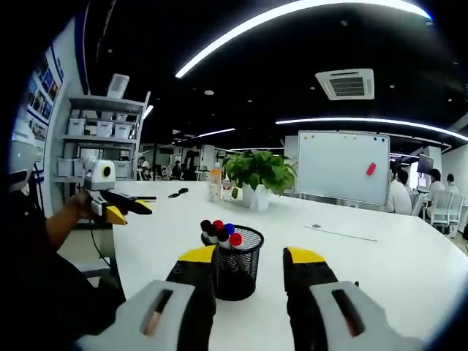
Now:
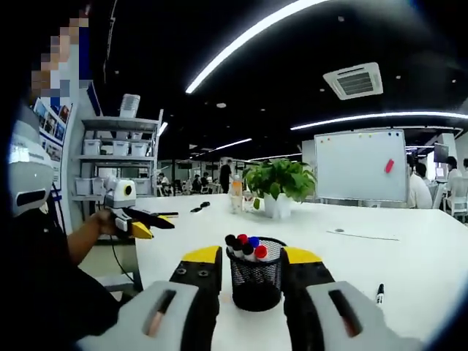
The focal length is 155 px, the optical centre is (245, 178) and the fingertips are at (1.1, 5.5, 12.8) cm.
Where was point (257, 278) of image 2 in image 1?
[231, 266]
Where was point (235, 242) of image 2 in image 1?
[211, 228]
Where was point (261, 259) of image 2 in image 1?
[236, 246]
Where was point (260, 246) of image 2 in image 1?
[235, 234]
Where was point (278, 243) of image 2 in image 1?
[254, 233]
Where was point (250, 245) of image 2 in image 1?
[226, 231]
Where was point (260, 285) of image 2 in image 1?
[235, 273]
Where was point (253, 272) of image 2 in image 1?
[227, 260]
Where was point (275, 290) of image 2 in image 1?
[249, 279]
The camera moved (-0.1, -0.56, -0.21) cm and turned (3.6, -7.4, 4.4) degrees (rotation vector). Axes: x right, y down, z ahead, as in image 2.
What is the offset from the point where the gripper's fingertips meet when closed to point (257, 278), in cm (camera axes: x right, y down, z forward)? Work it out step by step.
In image 1: (231, 266)
Lens distortion: too large to triangulate
Estimated depth ≈ 16.6 cm
Right of the camera ≈ 1.5 cm
Down from the camera ≈ 12.6 cm
Offset = (right, down, depth) - fingertips = (1.5, 12.6, 16.6) - (1.1, 5.5, 12.8) = (0.4, 7.1, 3.8) cm
Is that point where the fingertips would close? no
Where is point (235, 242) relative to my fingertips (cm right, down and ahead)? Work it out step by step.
In image 1: (211, 228)
Lens distortion: small
With the camera's turn undone = (211, 228) rotated by (-3.6, 7.4, -4.4) degrees = (235, 240)
Shift in y = 240 - 242 = -2 px, too small to triangulate
Estimated depth ≈ 17.5 cm
Right of the camera ≈ -1.2 cm
Down from the camera ≈ 7.7 cm
Offset = (right, down, depth) - fingertips = (-1.2, 7.7, 17.5) - (1.1, 5.5, 12.8) = (-2.3, 2.2, 4.7) cm
Is that point where the fingertips would close? no
